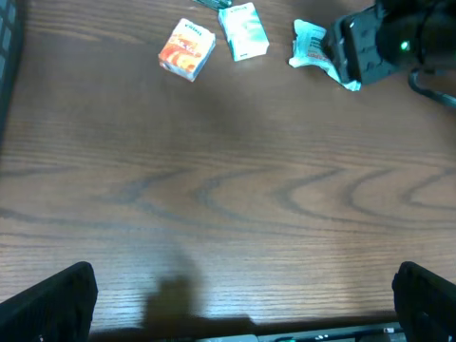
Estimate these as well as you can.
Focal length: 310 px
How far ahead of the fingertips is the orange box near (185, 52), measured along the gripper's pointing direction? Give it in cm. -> Still 37.1 cm.
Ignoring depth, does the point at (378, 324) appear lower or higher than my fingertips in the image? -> In the image, the point at (378, 324) appears lower than the fingertips.
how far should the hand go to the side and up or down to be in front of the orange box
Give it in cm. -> Roughly 7.5 cm left and 3.4 cm up.
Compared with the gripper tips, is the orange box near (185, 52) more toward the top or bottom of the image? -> The orange box near (185, 52) is closer to the top edge than the gripper tips.
